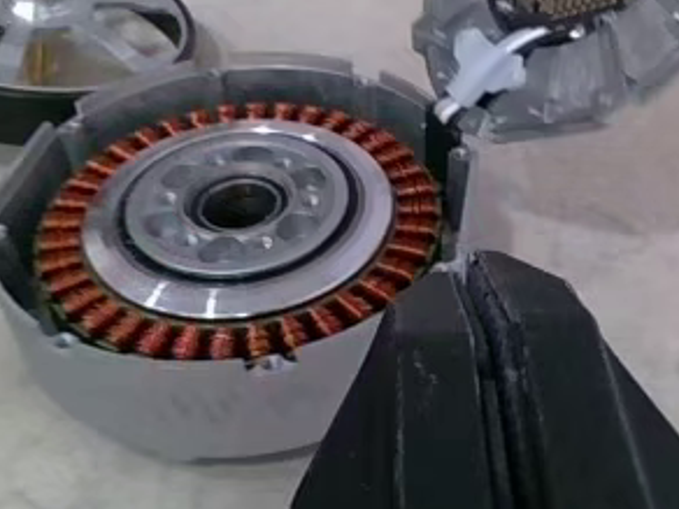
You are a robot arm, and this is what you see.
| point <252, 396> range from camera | 14.9 centimetres |
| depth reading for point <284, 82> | 20.9 centimetres |
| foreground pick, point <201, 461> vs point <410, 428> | Point <410, 428> |
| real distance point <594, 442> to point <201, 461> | 11.3 centimetres |
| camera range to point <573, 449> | 6.5 centimetres |
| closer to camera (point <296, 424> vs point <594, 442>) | Point <594, 442> |
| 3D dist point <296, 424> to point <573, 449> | 9.4 centimetres |
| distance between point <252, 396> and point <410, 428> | 8.5 centimetres |
